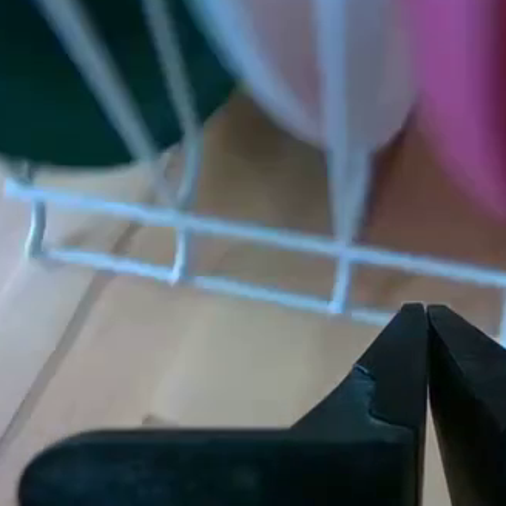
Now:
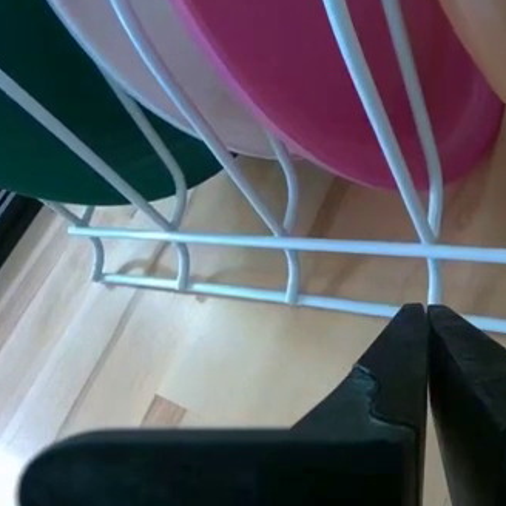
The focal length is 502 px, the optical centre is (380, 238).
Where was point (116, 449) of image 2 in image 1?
on the gripper
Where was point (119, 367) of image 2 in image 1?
[87, 375]
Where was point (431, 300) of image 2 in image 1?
[499, 327]
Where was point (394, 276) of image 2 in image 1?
[453, 296]
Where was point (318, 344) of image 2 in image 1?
hidden
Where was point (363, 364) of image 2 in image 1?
on the gripper
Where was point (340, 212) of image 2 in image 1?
[382, 213]
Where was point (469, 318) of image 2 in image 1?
out of view
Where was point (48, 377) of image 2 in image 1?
out of view
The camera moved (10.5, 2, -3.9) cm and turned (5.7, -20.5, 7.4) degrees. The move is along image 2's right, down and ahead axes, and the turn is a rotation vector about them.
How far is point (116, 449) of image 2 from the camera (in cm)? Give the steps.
In image 1: it moves with the camera, so can't triangulate
Depth ≈ 3.4 cm
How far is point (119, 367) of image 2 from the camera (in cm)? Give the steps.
In image 1: (87, 375)
Lens distortion: small
Corrected for the turn = (87, 375) rotated by (-5.7, 20.5, -7.4) degrees = (308, 433)
Parallax in x = 308 − 119 = 189 px
Pixels from centre = 308 − 380 = -72 px
Depth = (focal length × move right − pixels from centre × move ahead) ÷ parallax = (502 × 10.5 − (-72) × (-3.9)) ÷ 189 = (5271 − 280.8) ÷ 189 = 4990.2 ÷ 189 = 26.4 cm
